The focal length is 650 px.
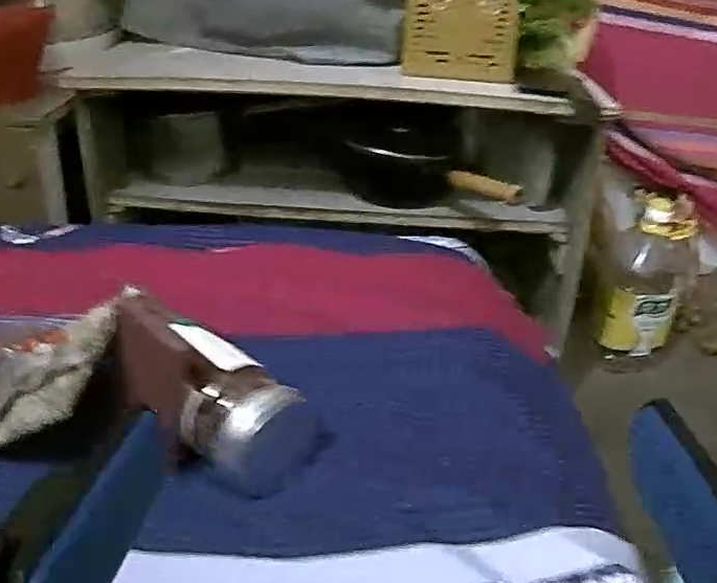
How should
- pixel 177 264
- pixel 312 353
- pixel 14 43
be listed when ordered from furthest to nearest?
pixel 14 43 → pixel 177 264 → pixel 312 353

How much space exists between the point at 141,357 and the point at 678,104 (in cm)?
124.2

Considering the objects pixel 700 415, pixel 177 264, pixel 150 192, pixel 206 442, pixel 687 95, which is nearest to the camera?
pixel 206 442

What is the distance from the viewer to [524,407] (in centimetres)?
37.2

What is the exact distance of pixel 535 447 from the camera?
343mm

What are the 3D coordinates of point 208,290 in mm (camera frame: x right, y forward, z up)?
(-108, 460, 0)

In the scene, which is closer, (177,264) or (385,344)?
(385,344)

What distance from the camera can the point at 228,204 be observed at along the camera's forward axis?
3.084ft

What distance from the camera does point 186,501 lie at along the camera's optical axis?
0.310 metres

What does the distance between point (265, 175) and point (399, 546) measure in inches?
31.53

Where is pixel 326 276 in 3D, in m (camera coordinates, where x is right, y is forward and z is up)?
(-0.024, 0.477, 0.011)

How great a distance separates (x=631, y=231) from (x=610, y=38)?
388 mm

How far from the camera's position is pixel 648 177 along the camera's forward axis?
1260mm

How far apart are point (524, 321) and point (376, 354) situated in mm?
152

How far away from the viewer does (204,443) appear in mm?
307

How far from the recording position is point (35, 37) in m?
0.792

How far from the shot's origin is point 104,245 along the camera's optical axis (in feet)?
1.642

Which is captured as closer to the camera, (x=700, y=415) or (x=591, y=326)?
(x=700, y=415)

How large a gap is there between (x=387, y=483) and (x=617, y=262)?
3.101ft

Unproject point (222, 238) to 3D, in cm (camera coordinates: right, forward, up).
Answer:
(-11.1, 51.6, 4.2)

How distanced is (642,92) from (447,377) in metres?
1.050

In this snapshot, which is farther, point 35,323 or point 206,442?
point 35,323

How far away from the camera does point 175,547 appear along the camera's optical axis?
0.285 metres
